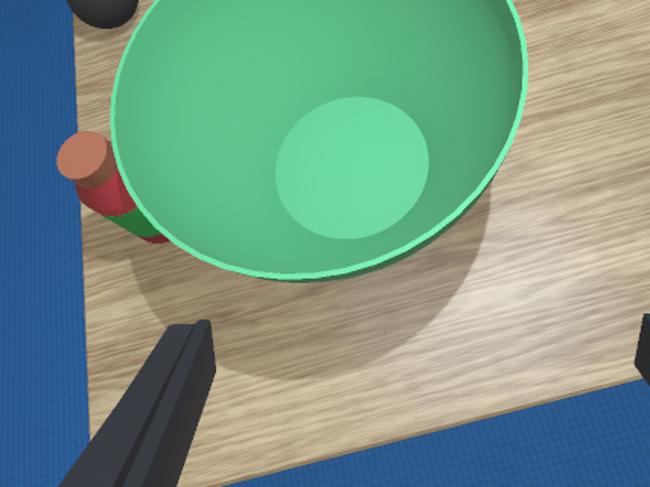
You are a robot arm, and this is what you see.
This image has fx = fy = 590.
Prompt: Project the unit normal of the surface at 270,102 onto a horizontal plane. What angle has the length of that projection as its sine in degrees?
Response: 58

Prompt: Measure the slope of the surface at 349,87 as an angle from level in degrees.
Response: 55

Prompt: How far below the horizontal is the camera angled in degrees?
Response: 69

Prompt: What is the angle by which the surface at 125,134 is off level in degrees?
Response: 82

